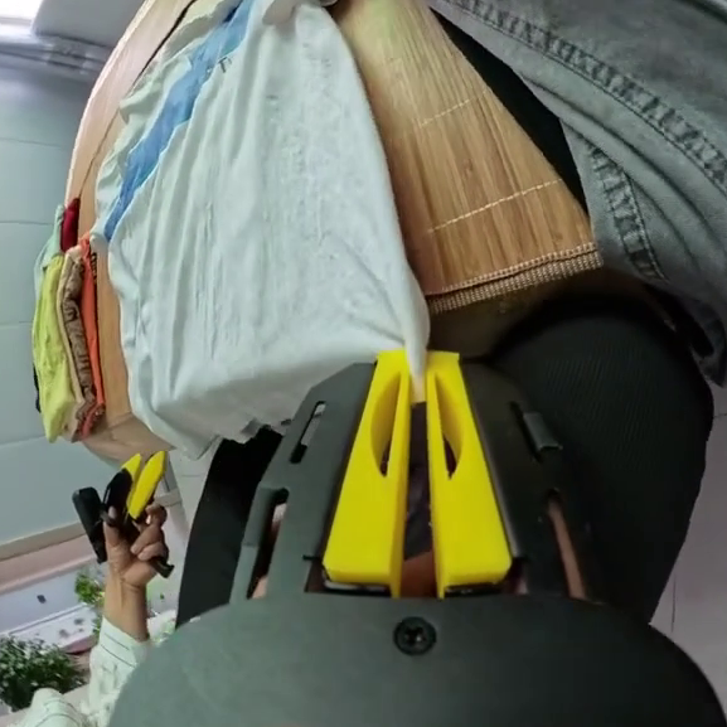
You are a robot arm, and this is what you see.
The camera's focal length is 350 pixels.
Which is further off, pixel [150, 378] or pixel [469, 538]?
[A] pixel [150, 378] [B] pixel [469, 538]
A
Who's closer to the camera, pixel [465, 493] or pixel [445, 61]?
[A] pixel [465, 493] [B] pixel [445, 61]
A
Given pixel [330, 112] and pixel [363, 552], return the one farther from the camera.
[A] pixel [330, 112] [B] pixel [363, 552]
A
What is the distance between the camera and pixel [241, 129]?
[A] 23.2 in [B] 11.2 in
B
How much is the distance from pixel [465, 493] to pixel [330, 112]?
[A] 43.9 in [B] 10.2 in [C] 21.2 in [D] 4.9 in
B
